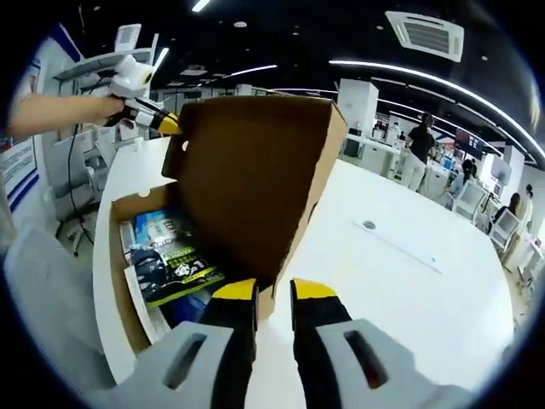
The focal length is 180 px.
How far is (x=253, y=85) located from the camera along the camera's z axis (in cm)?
564.1

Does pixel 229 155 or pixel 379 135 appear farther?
pixel 379 135

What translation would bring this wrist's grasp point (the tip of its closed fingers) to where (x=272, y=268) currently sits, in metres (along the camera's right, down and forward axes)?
(-0.013, 0.015, 0.050)

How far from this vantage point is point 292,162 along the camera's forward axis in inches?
6.13

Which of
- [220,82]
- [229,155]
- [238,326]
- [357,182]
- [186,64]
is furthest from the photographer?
[220,82]

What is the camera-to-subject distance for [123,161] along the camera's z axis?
2.383 feet

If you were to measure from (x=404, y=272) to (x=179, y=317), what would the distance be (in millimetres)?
393

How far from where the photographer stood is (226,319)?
6.6 centimetres

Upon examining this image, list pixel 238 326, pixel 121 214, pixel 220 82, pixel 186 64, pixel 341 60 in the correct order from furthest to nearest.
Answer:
pixel 220 82
pixel 186 64
pixel 341 60
pixel 121 214
pixel 238 326

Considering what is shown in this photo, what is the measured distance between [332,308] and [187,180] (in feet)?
1.008

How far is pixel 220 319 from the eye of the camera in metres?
0.066

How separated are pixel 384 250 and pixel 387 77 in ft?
17.474

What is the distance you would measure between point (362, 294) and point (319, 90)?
6.544 m

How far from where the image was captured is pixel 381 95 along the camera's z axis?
4.562m

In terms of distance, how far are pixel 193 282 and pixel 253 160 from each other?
0.477ft

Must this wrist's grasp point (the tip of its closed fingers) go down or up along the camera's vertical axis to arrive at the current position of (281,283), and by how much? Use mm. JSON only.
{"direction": "down", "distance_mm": 72}

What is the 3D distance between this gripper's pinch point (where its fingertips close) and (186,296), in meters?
0.113

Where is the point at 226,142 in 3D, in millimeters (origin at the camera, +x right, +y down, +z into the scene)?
(-64, -79, 227)

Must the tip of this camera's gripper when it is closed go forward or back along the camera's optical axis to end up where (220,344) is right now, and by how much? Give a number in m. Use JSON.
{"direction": "back", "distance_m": 0.080}

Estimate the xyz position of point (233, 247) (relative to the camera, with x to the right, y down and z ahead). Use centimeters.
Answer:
(-5.0, 5.8, 21.8)

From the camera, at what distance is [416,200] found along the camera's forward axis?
24.58 inches

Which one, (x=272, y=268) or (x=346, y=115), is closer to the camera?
(x=272, y=268)

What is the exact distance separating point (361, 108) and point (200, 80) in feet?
18.237

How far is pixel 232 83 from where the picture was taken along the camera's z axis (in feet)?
18.263

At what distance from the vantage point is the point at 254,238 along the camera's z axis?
0.642ft

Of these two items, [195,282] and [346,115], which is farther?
[346,115]

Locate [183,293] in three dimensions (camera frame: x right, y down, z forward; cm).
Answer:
(-8.9, 9.1, 14.5)
